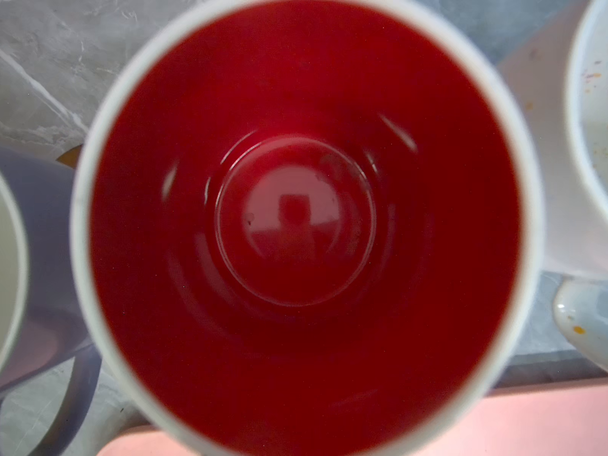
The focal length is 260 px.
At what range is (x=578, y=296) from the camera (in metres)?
0.121

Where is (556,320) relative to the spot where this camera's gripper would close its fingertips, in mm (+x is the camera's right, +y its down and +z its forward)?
(121, -11, 31)

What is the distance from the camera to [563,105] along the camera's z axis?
0.069 metres

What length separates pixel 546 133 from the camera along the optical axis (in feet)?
0.241

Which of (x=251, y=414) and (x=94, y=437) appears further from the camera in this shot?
(x=94, y=437)

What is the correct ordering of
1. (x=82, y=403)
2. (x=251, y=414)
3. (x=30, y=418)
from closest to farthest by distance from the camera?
1. (x=251, y=414)
2. (x=82, y=403)
3. (x=30, y=418)

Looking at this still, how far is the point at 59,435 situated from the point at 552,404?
0.859 feet

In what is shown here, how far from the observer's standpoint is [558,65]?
0.071 m

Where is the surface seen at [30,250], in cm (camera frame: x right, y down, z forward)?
(-7.7, 0.6, 6.5)

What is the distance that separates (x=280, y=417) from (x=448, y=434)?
154 mm

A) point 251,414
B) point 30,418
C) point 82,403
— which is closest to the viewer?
point 251,414

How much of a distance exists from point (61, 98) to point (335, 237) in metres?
0.206

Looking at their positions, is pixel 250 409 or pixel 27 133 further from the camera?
pixel 27 133

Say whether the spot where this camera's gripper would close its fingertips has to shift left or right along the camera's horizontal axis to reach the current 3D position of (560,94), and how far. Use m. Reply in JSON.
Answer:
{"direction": "right", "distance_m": 0.073}

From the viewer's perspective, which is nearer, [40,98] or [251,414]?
[251,414]

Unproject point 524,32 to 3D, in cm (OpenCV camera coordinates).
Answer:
(13.9, -11.6, 17.5)

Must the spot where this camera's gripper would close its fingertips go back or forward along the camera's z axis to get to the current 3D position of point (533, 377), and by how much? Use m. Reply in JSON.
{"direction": "forward", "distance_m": 0.076}

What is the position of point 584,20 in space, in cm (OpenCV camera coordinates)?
(6.7, -4.7, 6.8)

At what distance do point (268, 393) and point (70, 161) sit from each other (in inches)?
7.02

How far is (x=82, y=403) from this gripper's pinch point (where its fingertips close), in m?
0.106

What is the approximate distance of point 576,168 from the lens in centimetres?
6.9

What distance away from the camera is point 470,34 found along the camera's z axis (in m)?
0.174

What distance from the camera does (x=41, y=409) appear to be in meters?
0.157

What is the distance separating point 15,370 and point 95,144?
74 millimetres

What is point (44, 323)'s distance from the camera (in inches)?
2.81

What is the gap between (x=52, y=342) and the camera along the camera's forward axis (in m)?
0.077
